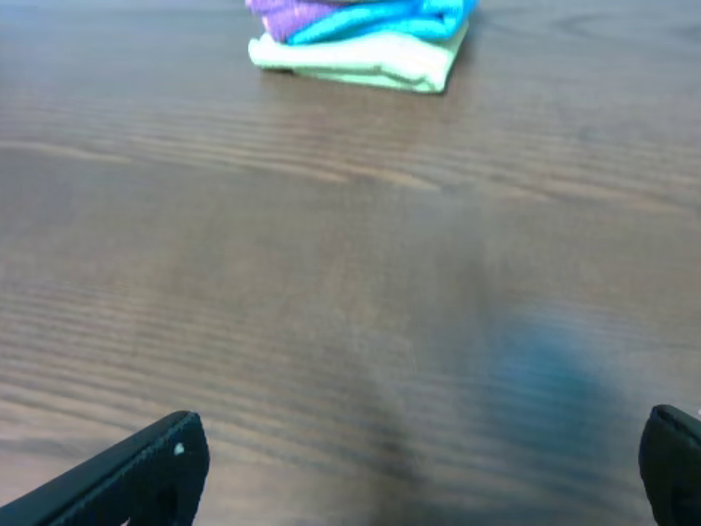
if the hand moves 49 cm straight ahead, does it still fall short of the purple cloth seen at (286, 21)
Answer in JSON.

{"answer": false}

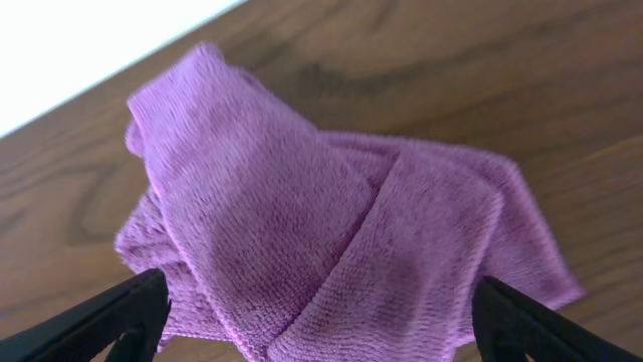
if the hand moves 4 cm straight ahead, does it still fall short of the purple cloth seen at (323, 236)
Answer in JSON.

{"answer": false}

